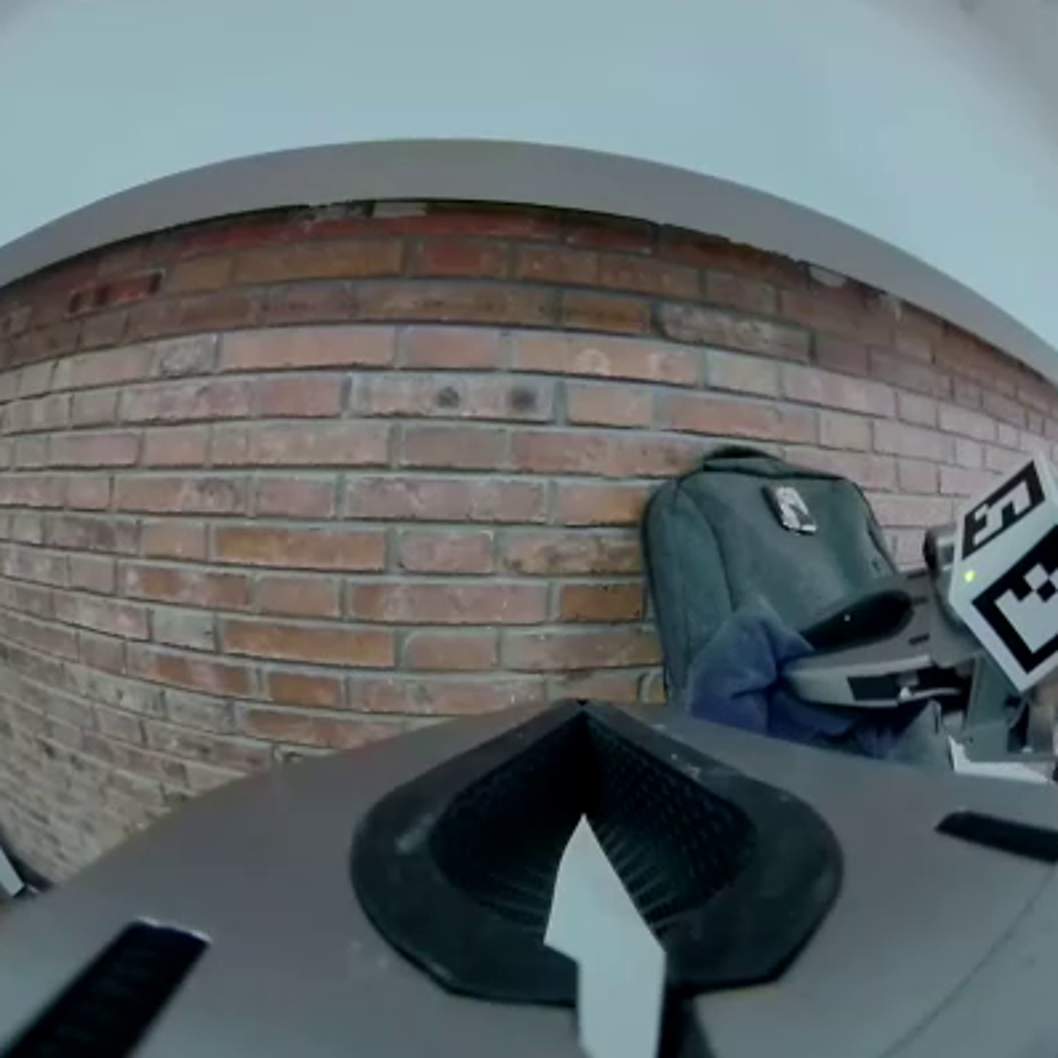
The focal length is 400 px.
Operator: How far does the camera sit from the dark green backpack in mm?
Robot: ~343 millimetres
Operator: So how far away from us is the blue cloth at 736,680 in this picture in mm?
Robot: ~222 millimetres
